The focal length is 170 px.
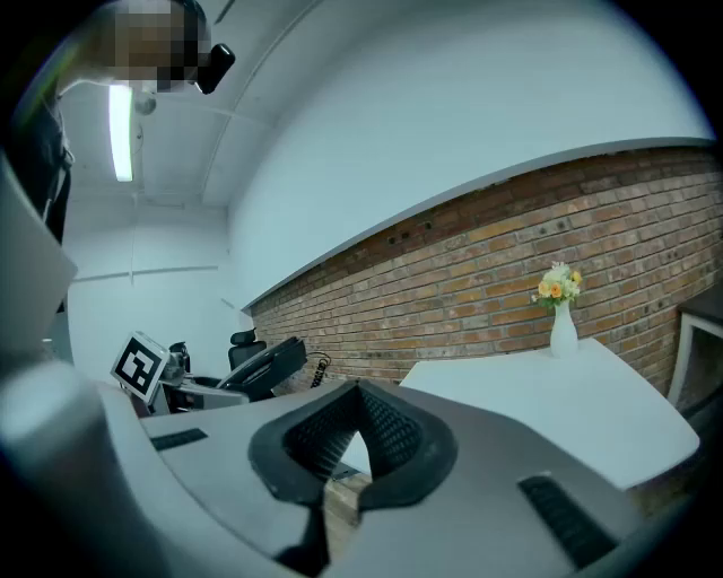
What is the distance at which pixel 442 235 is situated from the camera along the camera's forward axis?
676 millimetres

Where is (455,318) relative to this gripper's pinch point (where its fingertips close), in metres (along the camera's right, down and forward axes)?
(0.409, 0.064, 0.571)

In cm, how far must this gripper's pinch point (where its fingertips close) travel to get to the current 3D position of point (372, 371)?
96.6

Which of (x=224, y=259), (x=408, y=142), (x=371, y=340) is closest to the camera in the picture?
(x=408, y=142)

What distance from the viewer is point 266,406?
6.8 cm

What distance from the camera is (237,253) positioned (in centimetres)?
184.3

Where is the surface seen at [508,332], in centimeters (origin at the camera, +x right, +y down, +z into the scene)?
(58.3, 16.2, 54.8)

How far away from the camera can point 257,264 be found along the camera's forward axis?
1474 millimetres

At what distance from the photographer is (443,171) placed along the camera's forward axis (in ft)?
1.687

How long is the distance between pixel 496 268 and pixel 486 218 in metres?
0.201

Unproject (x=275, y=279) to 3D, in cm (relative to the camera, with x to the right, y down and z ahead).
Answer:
(-69.5, -9.9, 127.7)

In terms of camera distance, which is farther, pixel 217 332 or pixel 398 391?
pixel 217 332

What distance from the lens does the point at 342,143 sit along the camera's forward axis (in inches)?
29.70

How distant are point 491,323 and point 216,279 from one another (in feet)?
9.279

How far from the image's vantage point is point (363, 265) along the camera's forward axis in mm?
934

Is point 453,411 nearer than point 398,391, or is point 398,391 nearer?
point 453,411

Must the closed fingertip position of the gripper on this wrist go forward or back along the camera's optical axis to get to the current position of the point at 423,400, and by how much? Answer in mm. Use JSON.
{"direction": "back", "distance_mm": 26}

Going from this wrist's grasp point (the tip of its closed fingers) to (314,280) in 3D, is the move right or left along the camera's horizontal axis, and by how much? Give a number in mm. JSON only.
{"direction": "left", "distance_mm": 331}

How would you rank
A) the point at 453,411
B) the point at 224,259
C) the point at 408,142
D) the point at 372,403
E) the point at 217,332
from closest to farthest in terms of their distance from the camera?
the point at 453,411 < the point at 372,403 < the point at 408,142 < the point at 217,332 < the point at 224,259

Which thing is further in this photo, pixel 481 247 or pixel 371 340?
pixel 371 340

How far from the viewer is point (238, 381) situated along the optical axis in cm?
19.9

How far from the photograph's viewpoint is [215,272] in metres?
1.899

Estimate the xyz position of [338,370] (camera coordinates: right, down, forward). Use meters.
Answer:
(-0.170, 0.563, 1.146)

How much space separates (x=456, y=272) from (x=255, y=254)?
1.669 meters

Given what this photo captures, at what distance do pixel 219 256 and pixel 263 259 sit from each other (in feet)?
4.202

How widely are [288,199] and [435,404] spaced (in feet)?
4.468

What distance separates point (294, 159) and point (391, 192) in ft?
2.951
